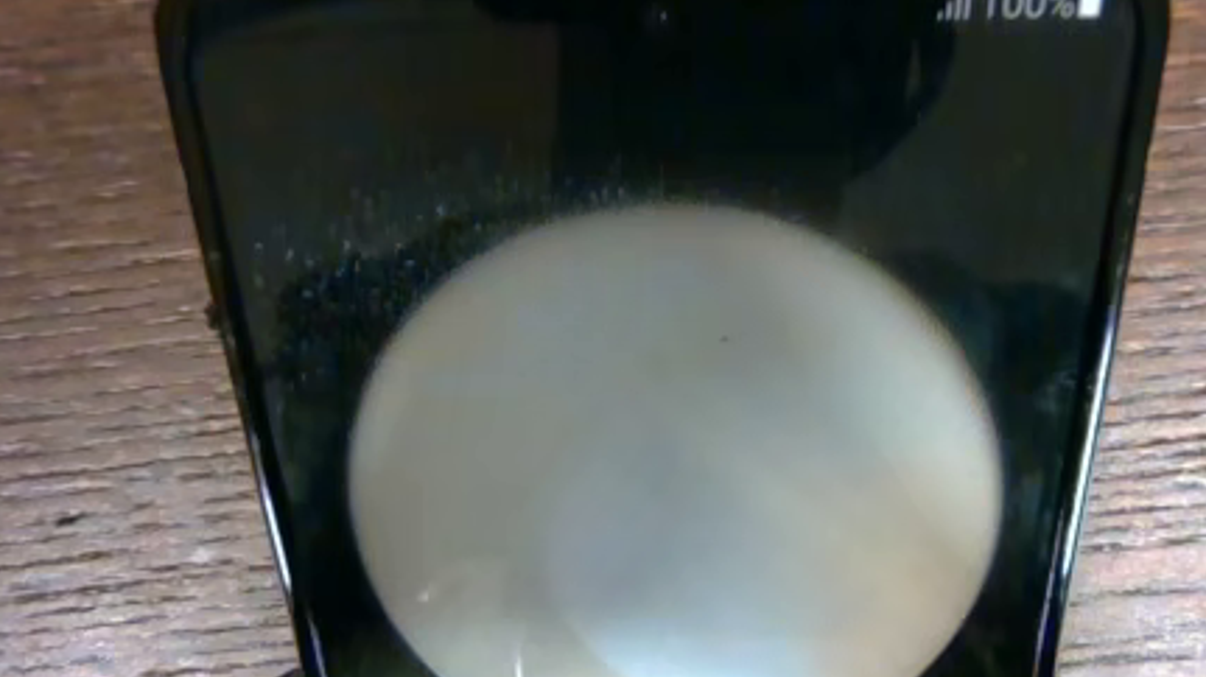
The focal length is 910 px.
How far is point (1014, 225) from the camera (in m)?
0.07
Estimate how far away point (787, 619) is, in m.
0.08
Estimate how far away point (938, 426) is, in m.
0.07
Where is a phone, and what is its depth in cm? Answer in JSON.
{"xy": [482, 85], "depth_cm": 6.7}
